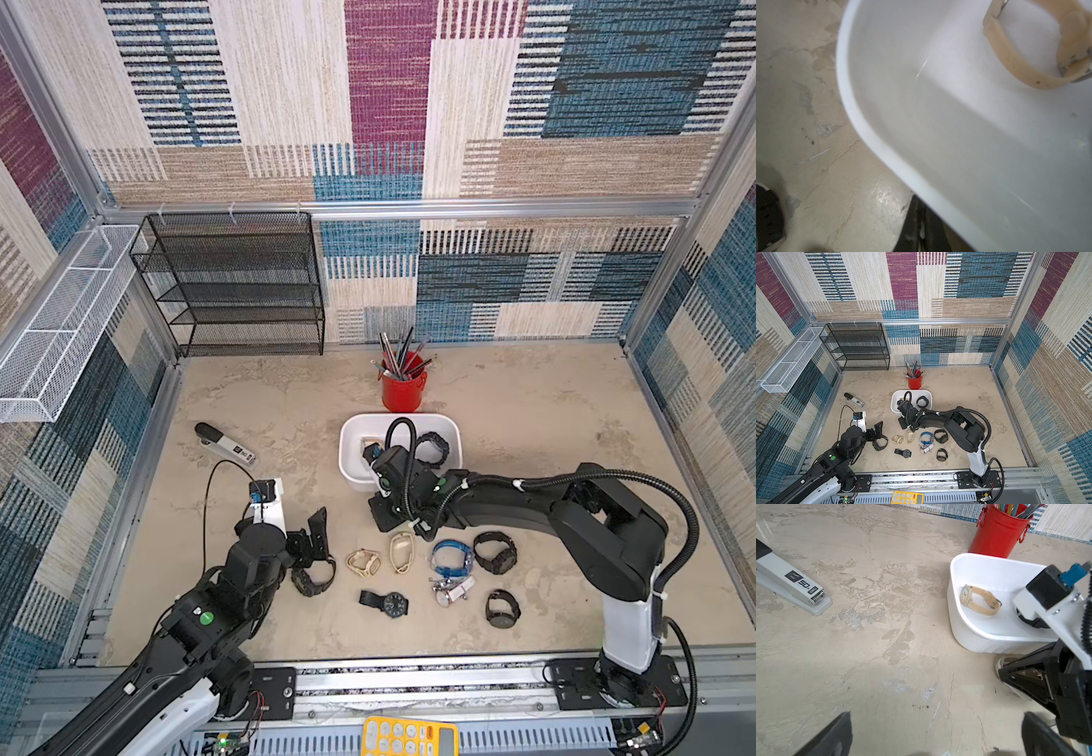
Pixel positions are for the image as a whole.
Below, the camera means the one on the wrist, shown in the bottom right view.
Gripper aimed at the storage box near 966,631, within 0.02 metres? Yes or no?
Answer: No.
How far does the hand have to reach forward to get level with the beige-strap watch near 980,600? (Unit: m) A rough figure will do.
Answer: Approximately 0.25 metres.
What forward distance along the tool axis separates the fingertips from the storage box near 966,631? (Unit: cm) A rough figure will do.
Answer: 14 centimetres along the approach axis.
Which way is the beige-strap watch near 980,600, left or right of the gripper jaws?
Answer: Right, that's it.
